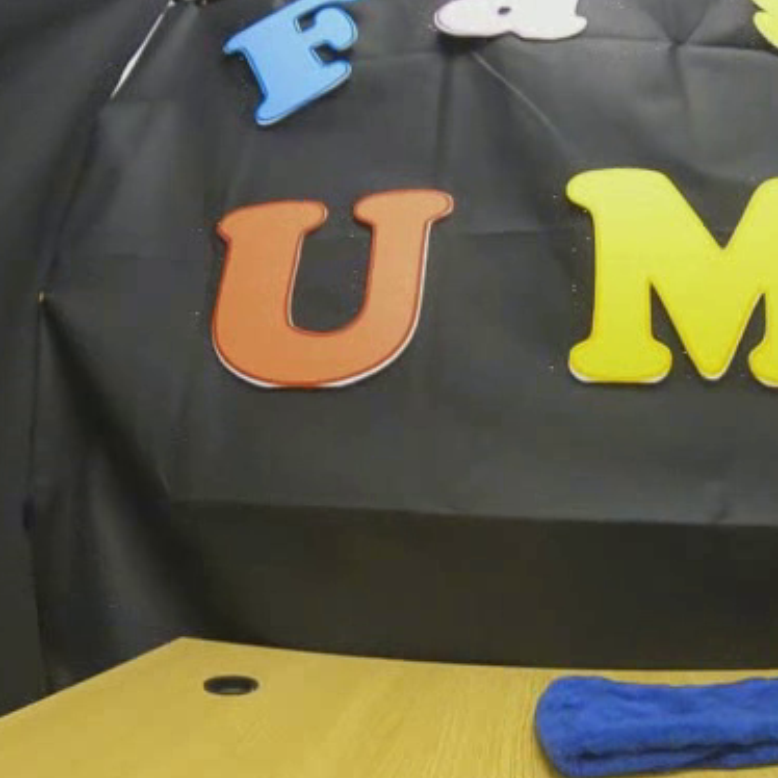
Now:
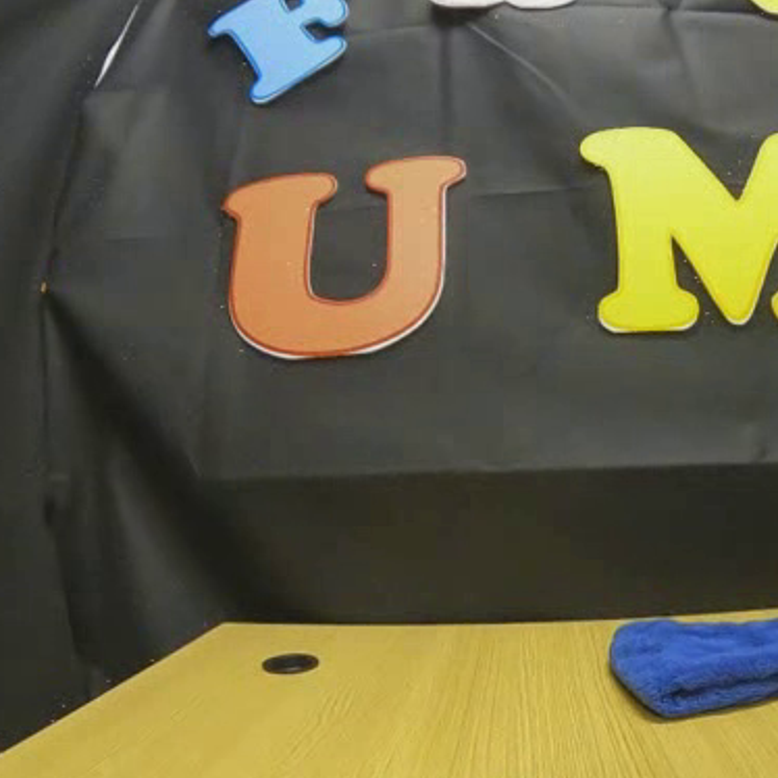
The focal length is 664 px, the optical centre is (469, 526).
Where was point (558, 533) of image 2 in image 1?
[507, 579]
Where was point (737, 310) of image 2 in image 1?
[711, 365]
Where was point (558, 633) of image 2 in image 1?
[496, 680]
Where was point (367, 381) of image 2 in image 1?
[335, 414]
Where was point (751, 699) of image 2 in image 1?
[662, 769]
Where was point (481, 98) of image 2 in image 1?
[476, 131]
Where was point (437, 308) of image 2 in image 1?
[410, 346]
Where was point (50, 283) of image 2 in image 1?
[48, 293]
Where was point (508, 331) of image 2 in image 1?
[477, 373]
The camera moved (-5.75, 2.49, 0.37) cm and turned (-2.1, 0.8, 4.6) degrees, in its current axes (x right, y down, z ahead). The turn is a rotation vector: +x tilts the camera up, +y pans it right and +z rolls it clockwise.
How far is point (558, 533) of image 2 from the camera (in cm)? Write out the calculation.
In image 1: (507, 579)
Lens distortion: small
With the camera's turn undone = (507, 579) rotated by (2.1, -0.8, -4.6) degrees = (501, 552)
Disparity in x = 501 − 558 = -57 px
Pixels from centre = 501 − 469 = 32 px
Depth = (focal length × move right − pixels from centre × move ahead) / disparity = (664 × (-5.75) − 32 × 0.37) / (-57) = (-3818 − 11.84) / (-57) = -3829.84 / (-57) = 67.2 cm
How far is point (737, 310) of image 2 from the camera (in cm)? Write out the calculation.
In image 1: (711, 365)
Lens distortion: too large to triangulate
Estimated depth ≈ 62.8 cm
